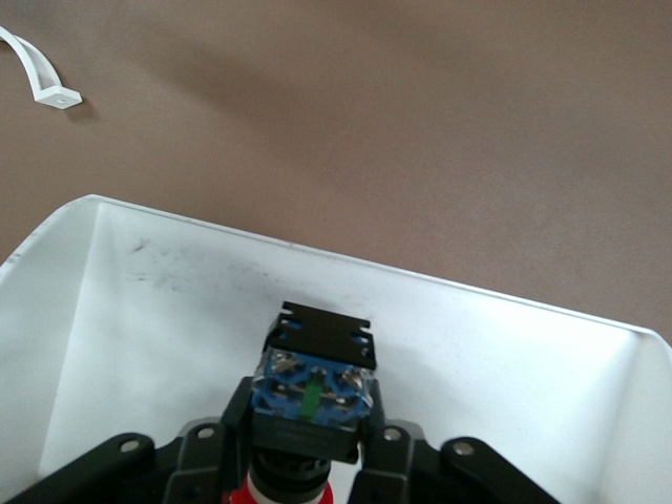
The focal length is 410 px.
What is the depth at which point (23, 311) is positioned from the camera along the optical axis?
0.173 metres

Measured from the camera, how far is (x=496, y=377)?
0.181 meters

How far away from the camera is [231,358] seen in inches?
7.92

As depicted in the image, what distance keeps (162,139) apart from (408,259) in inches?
9.08

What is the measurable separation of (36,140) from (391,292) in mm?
363

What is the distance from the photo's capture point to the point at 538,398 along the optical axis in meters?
0.179

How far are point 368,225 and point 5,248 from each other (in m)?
0.327

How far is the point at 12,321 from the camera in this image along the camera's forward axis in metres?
0.169

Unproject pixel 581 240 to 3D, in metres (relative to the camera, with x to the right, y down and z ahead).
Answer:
(0.181, -0.009, 0.300)

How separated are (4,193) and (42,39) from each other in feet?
0.465

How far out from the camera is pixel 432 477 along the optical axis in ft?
0.346

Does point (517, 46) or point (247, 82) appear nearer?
point (517, 46)

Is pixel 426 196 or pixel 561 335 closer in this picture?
pixel 561 335

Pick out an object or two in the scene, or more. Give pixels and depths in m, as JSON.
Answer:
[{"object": "red button", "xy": [314, 383], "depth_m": 0.120}]

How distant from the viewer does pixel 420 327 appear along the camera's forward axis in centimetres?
18.3

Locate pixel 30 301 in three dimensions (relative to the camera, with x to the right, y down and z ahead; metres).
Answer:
(-0.134, 0.021, 0.175)

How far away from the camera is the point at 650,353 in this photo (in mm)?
162

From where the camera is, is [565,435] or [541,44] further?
[541,44]
